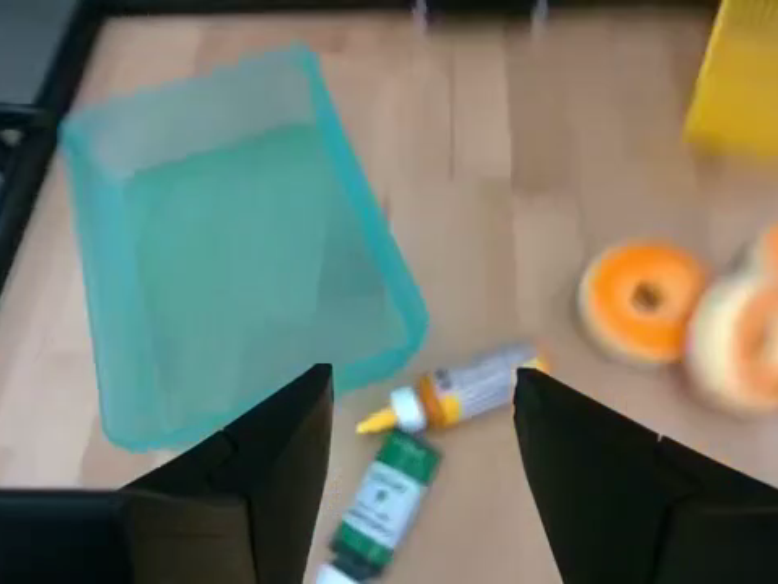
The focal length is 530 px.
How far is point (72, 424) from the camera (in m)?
0.34
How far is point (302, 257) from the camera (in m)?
0.39
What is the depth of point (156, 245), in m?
0.40
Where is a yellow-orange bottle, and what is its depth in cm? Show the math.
Pixel: (453, 390)
Edge pixels: (359, 432), (541, 359)
Apparent span = √((541 - 359)² + (432 - 359)²) = 196 px
Actual span ≈ 12.2 cm
Depth = focal length × actual span / apparent span = 530 × 12.2 / 196 = 33.0 cm
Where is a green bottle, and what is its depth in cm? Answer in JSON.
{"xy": [389, 490], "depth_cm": 28.3}
